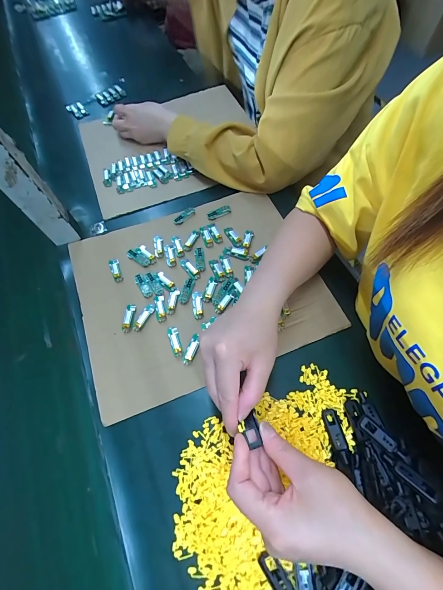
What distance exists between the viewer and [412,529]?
0.28 m

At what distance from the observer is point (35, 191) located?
0.38 metres

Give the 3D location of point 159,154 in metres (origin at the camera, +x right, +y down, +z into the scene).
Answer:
(-0.122, -0.276, 0.567)

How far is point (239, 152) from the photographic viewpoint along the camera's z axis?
478 mm

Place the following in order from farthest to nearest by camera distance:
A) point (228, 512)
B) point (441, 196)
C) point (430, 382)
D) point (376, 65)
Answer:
point (376, 65)
point (228, 512)
point (430, 382)
point (441, 196)

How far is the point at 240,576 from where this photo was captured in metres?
0.28

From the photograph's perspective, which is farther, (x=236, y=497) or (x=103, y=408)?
(x=103, y=408)

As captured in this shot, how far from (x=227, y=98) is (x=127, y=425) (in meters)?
0.74

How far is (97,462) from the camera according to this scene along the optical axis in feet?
1.14

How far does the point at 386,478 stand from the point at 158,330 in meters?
0.32

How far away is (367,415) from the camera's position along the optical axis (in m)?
0.33

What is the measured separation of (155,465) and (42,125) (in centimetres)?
70.0

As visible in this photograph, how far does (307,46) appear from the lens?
1.232 feet

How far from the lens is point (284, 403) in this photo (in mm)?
351

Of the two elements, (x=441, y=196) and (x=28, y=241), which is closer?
(x=441, y=196)

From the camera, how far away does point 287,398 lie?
35.5 cm

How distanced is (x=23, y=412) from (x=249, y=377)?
318mm

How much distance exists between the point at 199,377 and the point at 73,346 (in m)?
0.19

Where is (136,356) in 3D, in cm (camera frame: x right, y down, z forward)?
(-11.7, 8.5, 39.3)

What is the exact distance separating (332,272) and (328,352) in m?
0.12

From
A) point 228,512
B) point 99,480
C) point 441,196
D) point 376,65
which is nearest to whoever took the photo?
point 441,196

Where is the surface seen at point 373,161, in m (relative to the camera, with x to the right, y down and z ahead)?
(0.140, -0.122, 0.265)

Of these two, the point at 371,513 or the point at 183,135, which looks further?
the point at 183,135
